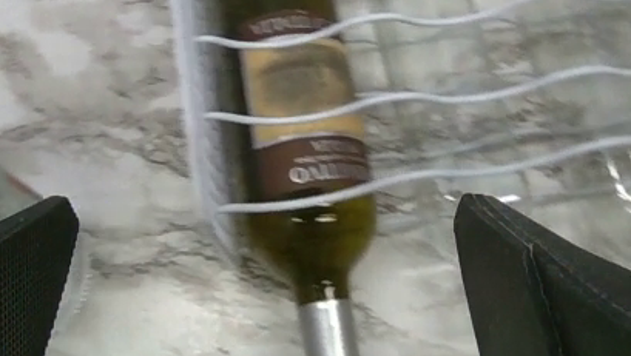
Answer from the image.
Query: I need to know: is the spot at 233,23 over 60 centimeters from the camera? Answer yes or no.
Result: No
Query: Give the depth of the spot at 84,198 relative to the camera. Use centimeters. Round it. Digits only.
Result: 41
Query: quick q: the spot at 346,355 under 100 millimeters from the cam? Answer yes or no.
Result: No
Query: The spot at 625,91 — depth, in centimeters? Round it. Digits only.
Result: 44
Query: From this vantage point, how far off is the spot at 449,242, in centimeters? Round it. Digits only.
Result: 41
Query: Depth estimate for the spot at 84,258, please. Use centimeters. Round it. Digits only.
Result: 40
